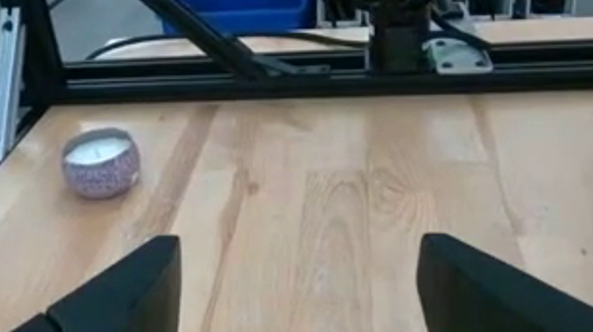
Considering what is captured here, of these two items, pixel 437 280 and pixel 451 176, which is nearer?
pixel 437 280

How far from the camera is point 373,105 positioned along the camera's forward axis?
594 millimetres

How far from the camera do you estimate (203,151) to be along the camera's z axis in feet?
1.792

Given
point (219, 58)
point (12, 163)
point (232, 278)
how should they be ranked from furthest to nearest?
point (219, 58)
point (12, 163)
point (232, 278)

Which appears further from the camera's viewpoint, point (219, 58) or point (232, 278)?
point (219, 58)

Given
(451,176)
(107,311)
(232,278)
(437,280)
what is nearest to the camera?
(107,311)

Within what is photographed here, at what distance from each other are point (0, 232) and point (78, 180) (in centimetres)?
7.0

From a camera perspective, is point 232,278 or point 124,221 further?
point 124,221

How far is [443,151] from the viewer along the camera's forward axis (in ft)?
1.709

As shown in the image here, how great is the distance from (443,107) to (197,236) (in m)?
0.269

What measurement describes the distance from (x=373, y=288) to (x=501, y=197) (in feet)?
0.435

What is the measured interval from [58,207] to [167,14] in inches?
8.39

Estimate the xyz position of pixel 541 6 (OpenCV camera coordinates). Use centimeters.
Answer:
(82.2, -54.0, 218.0)

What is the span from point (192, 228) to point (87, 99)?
0.264m

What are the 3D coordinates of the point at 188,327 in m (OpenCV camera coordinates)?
(-0.066, 0.096, 0.372)

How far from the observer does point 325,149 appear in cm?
53.3

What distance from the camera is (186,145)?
1.820ft

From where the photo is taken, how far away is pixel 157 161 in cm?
53.5

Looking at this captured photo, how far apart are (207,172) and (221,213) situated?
0.059 meters

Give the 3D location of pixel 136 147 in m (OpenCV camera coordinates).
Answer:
(-0.133, -0.015, 0.505)

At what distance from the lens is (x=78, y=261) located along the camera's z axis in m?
0.428

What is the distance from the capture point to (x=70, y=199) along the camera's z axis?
494 millimetres

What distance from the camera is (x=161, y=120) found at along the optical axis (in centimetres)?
59.8
